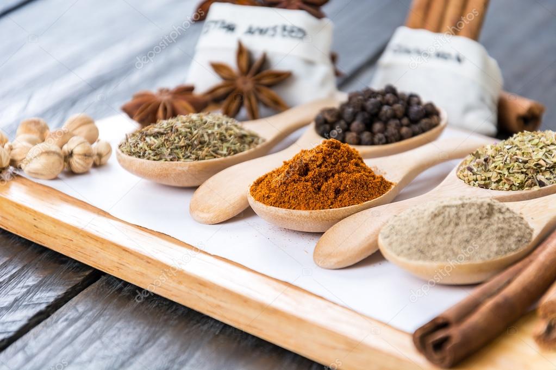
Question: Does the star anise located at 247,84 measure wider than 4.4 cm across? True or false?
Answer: False

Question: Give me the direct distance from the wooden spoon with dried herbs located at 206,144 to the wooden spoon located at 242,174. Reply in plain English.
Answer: The distance is about 1.8 cm.

